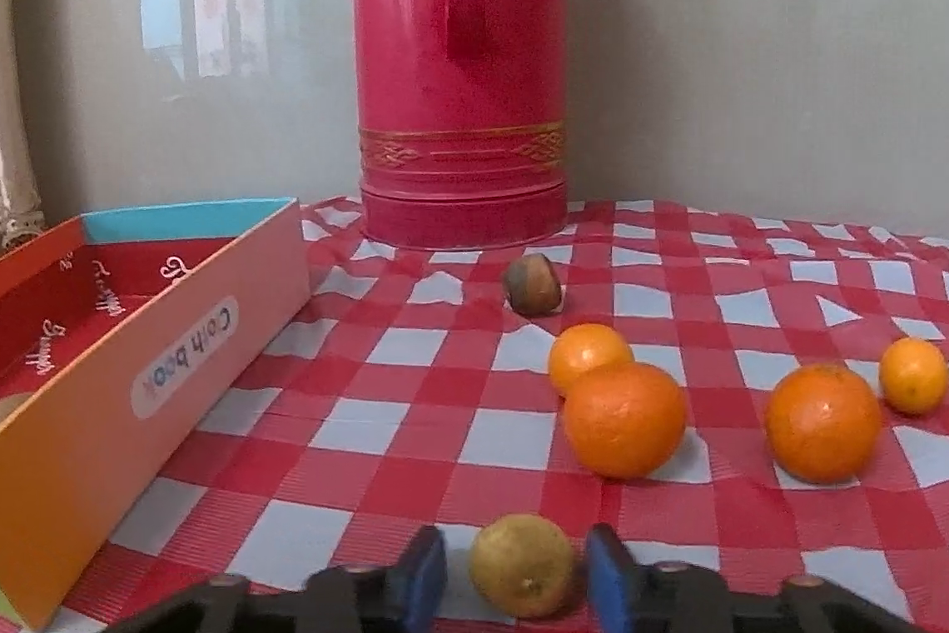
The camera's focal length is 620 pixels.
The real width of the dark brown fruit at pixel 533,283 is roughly 2.7 cm.
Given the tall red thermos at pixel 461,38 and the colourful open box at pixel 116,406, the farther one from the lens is the tall red thermos.
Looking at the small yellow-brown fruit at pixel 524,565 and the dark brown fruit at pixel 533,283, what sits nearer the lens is the small yellow-brown fruit.
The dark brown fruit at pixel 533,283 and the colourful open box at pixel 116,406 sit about 19.2 cm from each other.
